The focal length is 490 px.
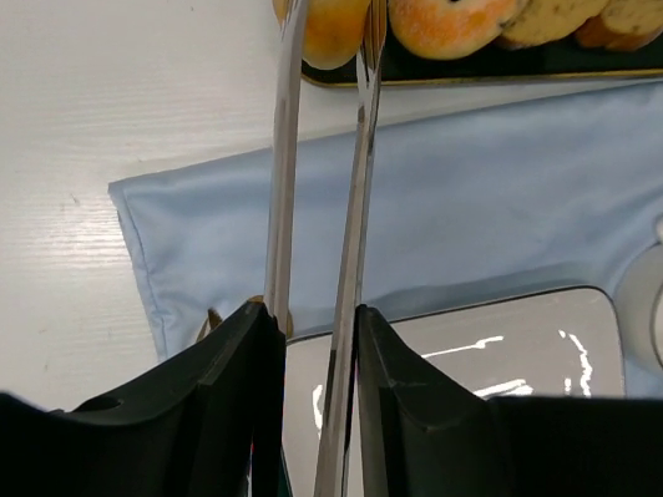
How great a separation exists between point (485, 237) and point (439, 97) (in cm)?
10.6

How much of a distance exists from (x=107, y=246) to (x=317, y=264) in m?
0.15

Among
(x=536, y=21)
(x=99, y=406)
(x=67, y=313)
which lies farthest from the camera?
(x=67, y=313)

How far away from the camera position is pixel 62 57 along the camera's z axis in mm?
328

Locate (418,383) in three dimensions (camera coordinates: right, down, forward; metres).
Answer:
(0.015, 0.024, 0.086)

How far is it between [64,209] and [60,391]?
131 mm

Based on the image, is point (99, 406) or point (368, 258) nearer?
point (99, 406)

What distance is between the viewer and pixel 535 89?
354 millimetres

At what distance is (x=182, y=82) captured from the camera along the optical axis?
33.6cm

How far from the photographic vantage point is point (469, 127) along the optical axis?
34.7 centimetres

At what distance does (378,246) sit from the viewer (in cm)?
35.3

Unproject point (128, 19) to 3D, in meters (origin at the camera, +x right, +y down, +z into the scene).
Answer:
(-0.137, -0.155, 0.330)

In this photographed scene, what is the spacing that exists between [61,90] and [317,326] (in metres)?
0.24

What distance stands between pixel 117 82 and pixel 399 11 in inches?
7.63

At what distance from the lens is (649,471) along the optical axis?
3.1 centimetres

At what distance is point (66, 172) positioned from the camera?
1.096 feet

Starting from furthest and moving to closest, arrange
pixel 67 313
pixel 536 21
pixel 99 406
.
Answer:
pixel 67 313, pixel 536 21, pixel 99 406

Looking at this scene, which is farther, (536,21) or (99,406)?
(536,21)

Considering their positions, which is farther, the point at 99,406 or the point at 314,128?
the point at 314,128

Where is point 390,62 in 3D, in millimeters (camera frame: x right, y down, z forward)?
(40, -126, 336)

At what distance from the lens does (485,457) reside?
36mm

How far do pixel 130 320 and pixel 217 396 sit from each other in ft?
0.94

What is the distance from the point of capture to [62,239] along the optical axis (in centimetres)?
33.7
